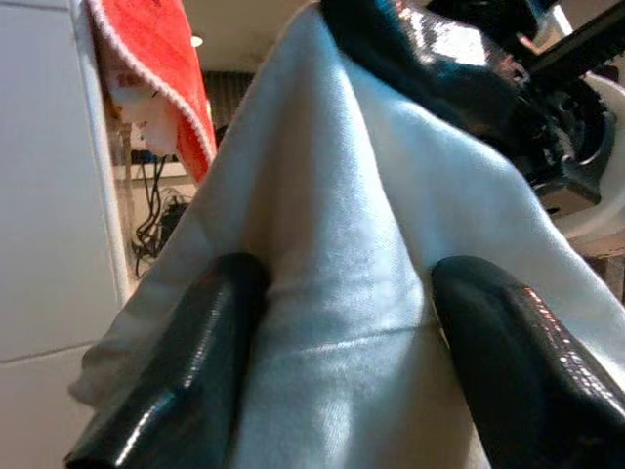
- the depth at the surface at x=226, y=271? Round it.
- 9 cm
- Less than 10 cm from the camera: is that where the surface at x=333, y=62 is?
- yes
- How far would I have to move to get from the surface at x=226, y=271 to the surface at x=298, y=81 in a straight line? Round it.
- 4 cm
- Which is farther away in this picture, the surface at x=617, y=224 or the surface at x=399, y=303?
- the surface at x=617, y=224
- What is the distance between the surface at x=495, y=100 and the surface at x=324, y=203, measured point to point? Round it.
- 6 cm
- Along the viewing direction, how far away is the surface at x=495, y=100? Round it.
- 10 cm
